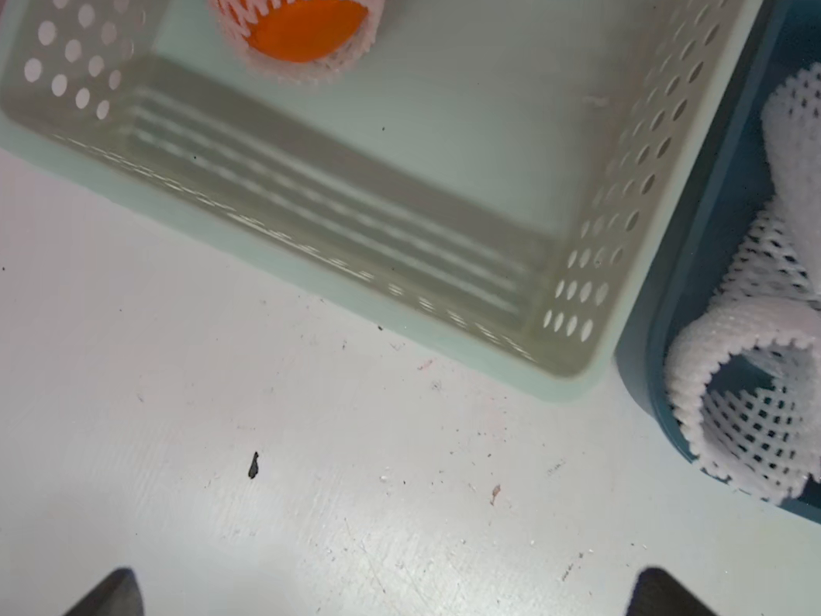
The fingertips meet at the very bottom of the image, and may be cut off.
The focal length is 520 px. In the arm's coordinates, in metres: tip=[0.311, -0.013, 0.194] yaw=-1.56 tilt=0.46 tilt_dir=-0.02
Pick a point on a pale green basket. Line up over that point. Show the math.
Pale green basket: pixel (457, 189)
Where the gripper would land: (379, 405)
Gap right in the picture ≈ 0.040 m
Gap up in the picture ≈ 0.107 m
Picture right, in the arm's axes = (cos(yaw), sin(yaw)) = (cos(-1.56), sin(-1.56)) = (0.011, -1.000)
Picture up, in the arm's axes = (-sin(yaw), cos(yaw)) = (1.000, 0.011)
Move = gap right · picture right + gap up · picture up = 0.040 · (0.011, -1.000) + 0.107 · (1.000, 0.011) = (0.107, -0.039) m
New position = tip + move = (0.311, -0.013) + (0.107, -0.039) = (0.418, -0.052) m
Length of the move = √(0.107² + (-0.039)²) = 0.114 m
Lined up before the move (within 0.02 m)? 0.114 ≥ 0.02, so no
